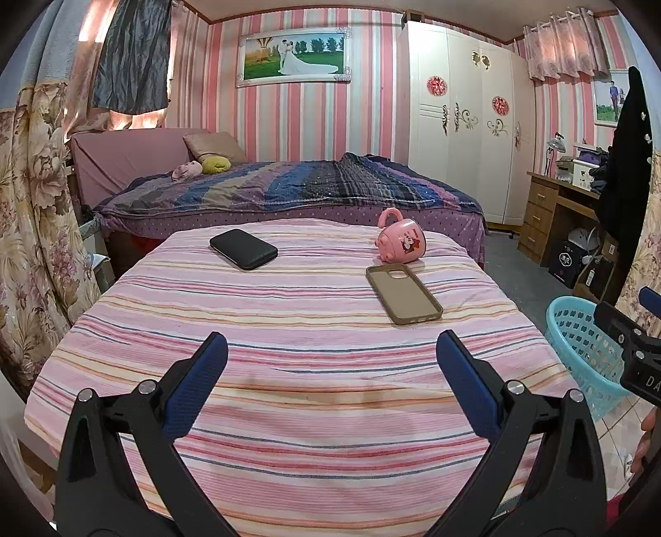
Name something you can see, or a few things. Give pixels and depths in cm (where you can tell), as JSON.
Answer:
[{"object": "black wallet", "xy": [243, 249], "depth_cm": 47.4}, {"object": "striped cloth", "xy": [289, 393], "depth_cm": 21.4}, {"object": "white wardrobe", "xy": [463, 136], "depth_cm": 202.6}, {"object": "tan phone case", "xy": [403, 292], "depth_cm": 36.9}, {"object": "bed", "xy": [289, 190], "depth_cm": 105.8}, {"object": "wooden desk", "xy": [550, 215]}]

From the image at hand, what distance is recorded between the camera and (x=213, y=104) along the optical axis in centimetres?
244.9

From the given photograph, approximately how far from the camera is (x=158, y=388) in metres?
0.062

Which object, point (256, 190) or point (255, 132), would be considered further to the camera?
point (255, 132)

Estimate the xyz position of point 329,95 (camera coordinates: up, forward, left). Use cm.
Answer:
(188.7, 244.2, 1.6)

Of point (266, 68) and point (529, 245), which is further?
point (266, 68)

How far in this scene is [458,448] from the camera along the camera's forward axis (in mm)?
151

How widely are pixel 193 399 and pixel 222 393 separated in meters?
0.162

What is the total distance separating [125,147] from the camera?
1.279 metres

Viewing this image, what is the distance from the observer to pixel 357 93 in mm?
2417

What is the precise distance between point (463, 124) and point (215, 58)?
296.8cm

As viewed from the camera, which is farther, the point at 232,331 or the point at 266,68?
the point at 266,68

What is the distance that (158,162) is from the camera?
1.663 m

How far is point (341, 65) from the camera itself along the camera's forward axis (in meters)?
2.250

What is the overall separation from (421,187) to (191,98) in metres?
2.746

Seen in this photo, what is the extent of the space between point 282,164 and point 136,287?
2.046 metres

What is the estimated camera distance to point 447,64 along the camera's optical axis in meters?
1.717

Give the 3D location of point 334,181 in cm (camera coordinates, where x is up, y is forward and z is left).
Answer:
(37.5, 113.9, -1.7)
